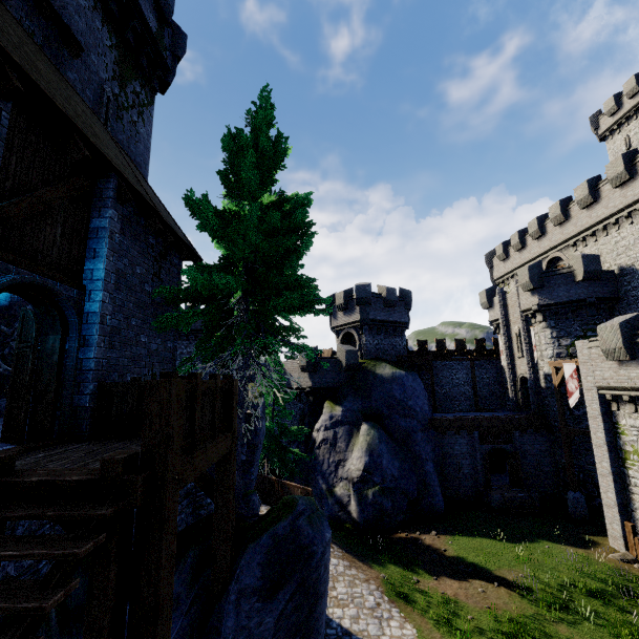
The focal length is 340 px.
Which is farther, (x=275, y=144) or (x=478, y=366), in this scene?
(x=478, y=366)

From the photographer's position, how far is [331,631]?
1247 cm

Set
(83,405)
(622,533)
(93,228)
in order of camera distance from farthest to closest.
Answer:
(622,533) → (93,228) → (83,405)

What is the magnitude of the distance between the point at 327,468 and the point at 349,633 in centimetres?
1167

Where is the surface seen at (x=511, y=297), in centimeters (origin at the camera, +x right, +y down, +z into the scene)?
(1737, -205, 3048)

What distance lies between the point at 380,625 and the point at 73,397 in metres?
13.5

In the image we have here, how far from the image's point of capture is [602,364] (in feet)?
59.3

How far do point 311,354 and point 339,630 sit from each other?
427 inches

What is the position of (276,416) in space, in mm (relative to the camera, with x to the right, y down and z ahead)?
(-3084, 6829, 24046)

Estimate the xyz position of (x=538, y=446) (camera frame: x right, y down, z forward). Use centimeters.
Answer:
(1652, 953, 2564)

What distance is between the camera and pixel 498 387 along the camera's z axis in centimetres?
3325

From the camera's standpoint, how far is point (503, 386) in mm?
33284

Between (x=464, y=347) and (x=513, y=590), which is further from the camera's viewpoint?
(x=464, y=347)

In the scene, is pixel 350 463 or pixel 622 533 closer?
pixel 622 533

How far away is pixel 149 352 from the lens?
1014 centimetres

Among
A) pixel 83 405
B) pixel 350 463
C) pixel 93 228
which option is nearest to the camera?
pixel 83 405

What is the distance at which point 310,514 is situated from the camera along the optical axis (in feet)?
26.7

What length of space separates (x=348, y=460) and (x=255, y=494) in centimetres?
1550

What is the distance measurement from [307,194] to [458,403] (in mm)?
28661

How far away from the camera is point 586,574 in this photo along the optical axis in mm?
15528

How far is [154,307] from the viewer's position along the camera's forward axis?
10497mm

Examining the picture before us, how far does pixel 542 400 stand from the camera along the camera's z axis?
87.8ft

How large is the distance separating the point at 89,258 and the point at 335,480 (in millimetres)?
21151
